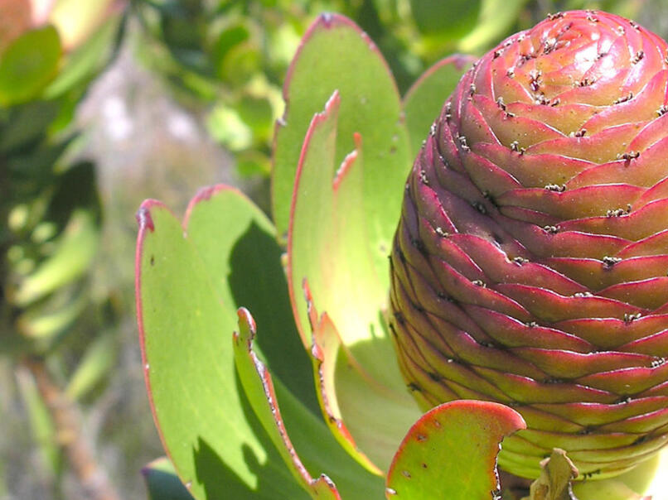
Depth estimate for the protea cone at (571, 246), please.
The protea cone at (571, 246) sits about 11 cm away.
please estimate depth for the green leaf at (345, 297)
It's roughly 13 cm from the lens.
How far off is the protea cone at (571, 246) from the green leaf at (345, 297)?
It comes to 3 cm.
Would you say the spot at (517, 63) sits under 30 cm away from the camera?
yep
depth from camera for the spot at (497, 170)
Roughly 11 cm from the viewpoint.
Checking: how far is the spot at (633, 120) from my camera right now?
The spot at (633, 120) sits about 11 cm away.
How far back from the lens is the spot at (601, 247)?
Looks like 11 cm.
